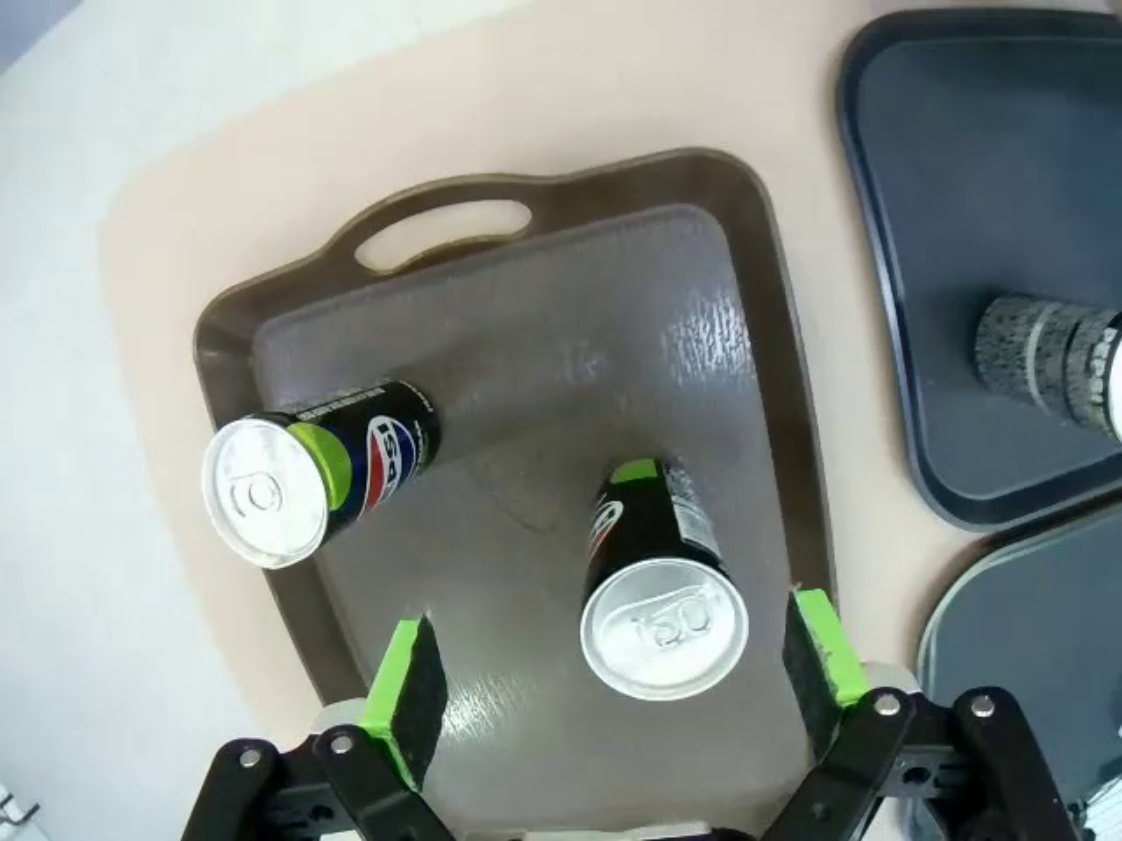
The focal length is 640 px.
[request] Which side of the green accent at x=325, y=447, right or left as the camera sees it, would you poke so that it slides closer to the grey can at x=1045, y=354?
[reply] left
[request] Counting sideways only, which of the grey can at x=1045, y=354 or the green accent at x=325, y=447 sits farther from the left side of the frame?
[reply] the grey can
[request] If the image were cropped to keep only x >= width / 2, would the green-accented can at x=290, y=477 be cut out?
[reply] yes
